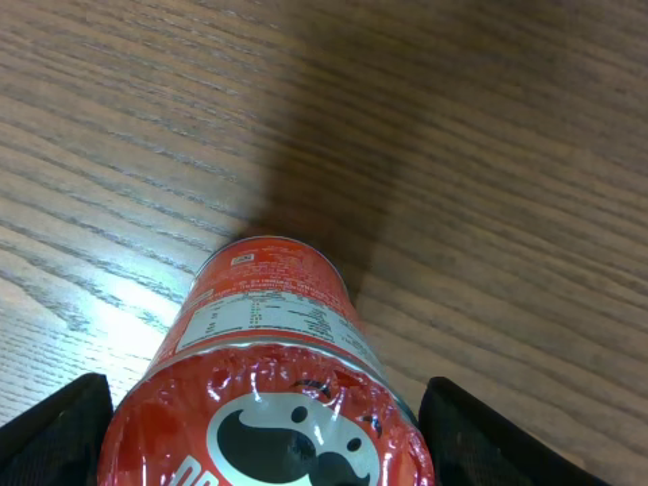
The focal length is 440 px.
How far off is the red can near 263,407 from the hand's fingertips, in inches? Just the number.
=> 0.3
